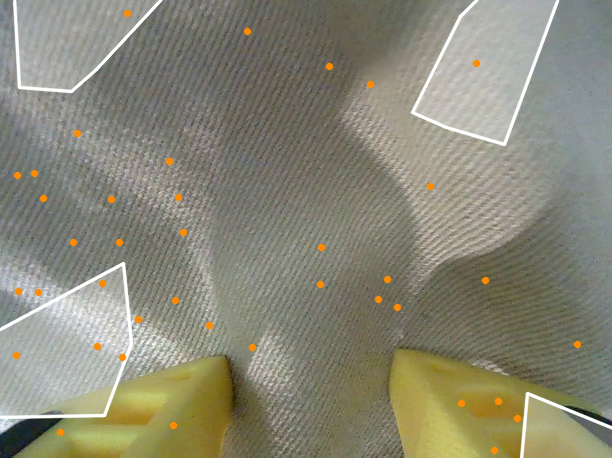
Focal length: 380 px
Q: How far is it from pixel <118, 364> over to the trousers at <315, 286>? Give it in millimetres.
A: That's roughly 51 mm.
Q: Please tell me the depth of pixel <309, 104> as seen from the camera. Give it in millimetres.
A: Estimated at 79 mm.
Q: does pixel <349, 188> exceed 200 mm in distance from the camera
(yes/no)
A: No
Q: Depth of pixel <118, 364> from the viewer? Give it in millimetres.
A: It's about 89 mm away.
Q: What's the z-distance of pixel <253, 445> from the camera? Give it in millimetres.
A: 94 mm, roughly.
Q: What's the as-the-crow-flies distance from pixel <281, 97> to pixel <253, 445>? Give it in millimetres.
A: 84 mm
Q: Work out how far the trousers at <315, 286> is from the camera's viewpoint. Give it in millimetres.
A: About 87 mm from the camera.
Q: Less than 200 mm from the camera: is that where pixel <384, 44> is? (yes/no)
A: Yes
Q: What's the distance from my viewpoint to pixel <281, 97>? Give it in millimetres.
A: Maybe 78 mm.
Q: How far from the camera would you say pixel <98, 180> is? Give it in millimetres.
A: Roughly 81 mm.
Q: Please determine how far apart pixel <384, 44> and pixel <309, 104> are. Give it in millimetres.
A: Estimated: 20 mm.
